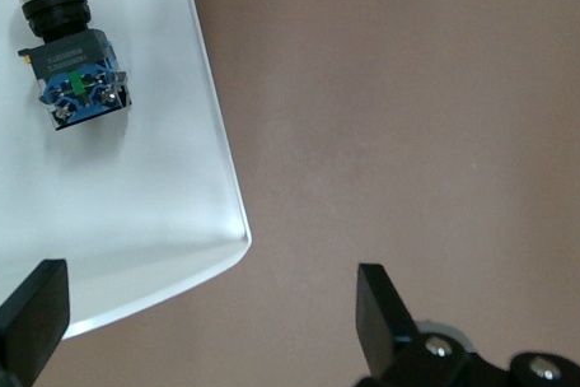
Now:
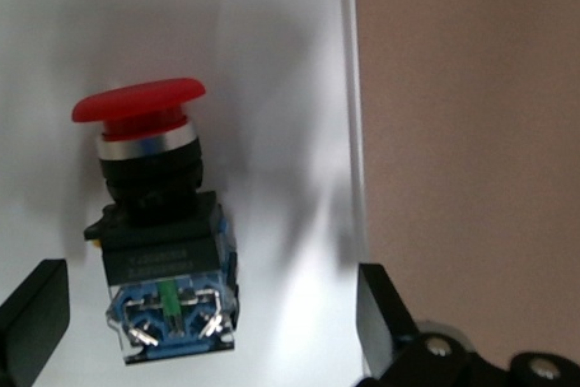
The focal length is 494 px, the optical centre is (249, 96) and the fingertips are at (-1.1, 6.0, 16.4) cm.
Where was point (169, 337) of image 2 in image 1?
[81, 108]
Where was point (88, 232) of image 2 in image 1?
[20, 52]
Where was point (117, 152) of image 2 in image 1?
out of view
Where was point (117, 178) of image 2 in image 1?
[31, 12]
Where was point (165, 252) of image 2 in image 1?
[68, 52]
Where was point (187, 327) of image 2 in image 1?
[91, 100]
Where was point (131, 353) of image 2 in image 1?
[59, 124]
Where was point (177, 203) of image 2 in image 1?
[72, 24]
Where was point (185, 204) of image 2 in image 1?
[77, 24]
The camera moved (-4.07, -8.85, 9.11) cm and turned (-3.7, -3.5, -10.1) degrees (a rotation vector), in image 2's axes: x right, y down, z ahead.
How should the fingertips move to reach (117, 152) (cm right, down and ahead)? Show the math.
Match in image 1: out of view, so can't triangulate
Depth ≈ 14.4 cm
Right of the camera = (x - centre x) * depth / focal length = (117 - 249) * 14.4 / 494 = -3.8 cm
Down from the camera = (y - centre y) * depth / focal length = (152 - 96) * 14.4 / 494 = 1.6 cm
From the fingertips = (right, down, depth) - fingertips = (-3.8, 1.6, 14.4) - (-1.1, 6.0, 16.4) = (-2.7, -4.4, -2.0) cm
Is that point where the fingertips would close? no
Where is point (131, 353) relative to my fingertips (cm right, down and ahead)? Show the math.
Match in image 1: (59, 124)
Lens distortion: small
With the camera's turn undone = (59, 124) rotated by (3.7, 3.5, 10.1) degrees = (94, 62)
Shift in y = 62 - 353 = -291 px
Pixels from centre = 62 - 96 = -34 px
Depth = (focal length * move down - pixels from centre * move ahead) / shift = (494 * (-8.85) - (-34) * 9.11) / (-291) = (-4371.9 - (-309.74)) / (-291) = -4062.16 / (-291) = 14.0 cm
Right of the camera = (x - centre x) * depth / focal length = (131 - 249) * 14.0 / 494 = -3.3 cm
Down from the camera = (y - centre y) * depth / focal length = (353 - 96) * 14.0 / 494 = 7.3 cm
From the fingertips = (right, down, depth) - fingertips = (-3.3, 7.3, 14.0) - (-1.1, 6.0, 16.4) = (-2.2, 1.3, -2.4) cm
Is that point where the fingertips would close? maybe
